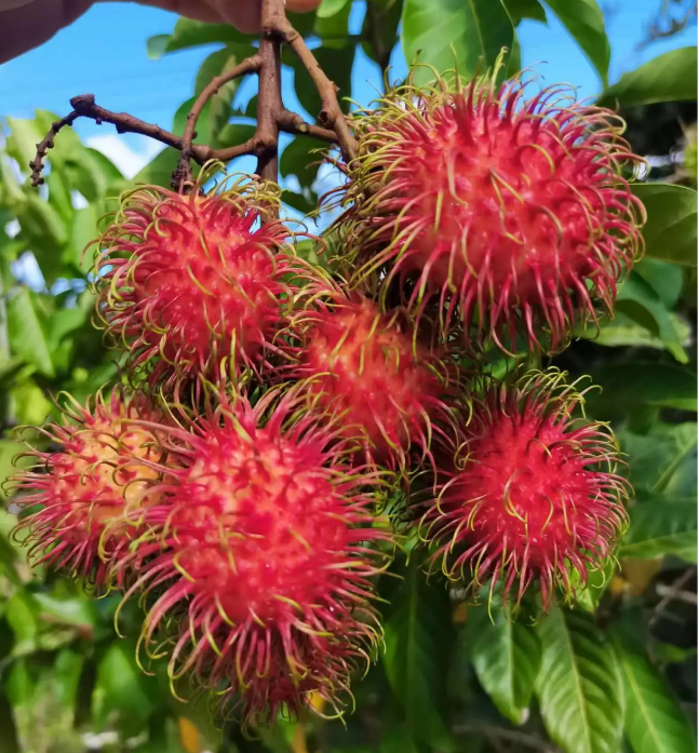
How long would the rambutan stem located at 197,110 be if I held it up to a ruler? [centimeters] A rough figure will do.

~4 centimeters

Edge to edge, how wide is the cluster of rambutan located at 348,391? [centimeters] A rough figure will do.

~14 centimeters

Order the brown branch located at 120,124 and the rambutan fruit located at 263,552 by distance to the camera: which is closest?

the rambutan fruit

